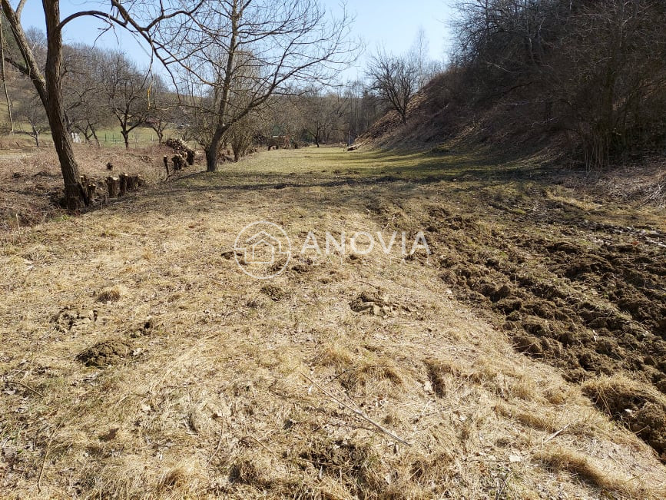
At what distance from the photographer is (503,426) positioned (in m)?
2.09

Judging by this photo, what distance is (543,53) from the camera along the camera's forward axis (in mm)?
15719

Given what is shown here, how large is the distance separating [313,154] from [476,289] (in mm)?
22012

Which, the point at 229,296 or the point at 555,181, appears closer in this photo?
the point at 229,296

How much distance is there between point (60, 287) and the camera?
3400 millimetres

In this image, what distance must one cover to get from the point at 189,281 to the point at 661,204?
7744 mm

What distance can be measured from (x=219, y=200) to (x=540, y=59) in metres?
16.1

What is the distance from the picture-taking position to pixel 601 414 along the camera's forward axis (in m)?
2.29

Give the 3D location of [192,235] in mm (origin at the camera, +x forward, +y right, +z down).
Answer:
(4988, -2022, -210)

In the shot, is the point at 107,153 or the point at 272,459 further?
the point at 107,153

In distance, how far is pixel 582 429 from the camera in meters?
2.10

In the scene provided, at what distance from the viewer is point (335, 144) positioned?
4750cm

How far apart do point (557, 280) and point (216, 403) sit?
3789 millimetres

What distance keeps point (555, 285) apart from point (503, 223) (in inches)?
91.0

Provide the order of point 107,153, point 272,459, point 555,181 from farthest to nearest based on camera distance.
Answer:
point 107,153
point 555,181
point 272,459

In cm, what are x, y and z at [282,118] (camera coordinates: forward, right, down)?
(1571, -230, -595)

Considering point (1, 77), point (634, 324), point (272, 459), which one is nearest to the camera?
point (272, 459)

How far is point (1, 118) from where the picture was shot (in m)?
30.2

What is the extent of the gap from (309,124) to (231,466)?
4602cm

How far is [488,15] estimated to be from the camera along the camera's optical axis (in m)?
19.6

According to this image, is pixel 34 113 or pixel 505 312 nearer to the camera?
pixel 505 312

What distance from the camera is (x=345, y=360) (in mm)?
2545

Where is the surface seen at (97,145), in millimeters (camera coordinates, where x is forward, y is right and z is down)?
(20828, -14161, -6273)
